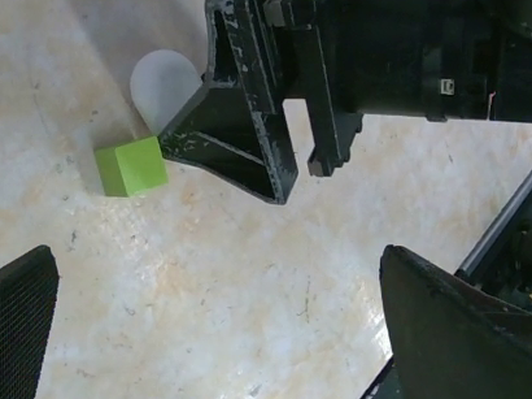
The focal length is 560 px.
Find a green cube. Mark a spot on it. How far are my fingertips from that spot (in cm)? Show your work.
Where the fingertips would meet: pixel (219, 261), depth ≈ 14.9 cm
Green cube: pixel (131, 163), depth ≈ 27.8 cm
Forward = object depth - fingertip depth = 27.8 - 14.9 = 12.9 cm
Right of the fingertips ≈ -4.3 cm
Down from the fingertips ≈ -3.2 cm
Straight-line distance = √(forward² + right² + down²) = √(12.9² + (-4.3)² + (-3.2)²) = 14.0 cm
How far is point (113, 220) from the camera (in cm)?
29.9
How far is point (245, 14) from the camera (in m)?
0.192
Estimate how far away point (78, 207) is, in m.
0.288
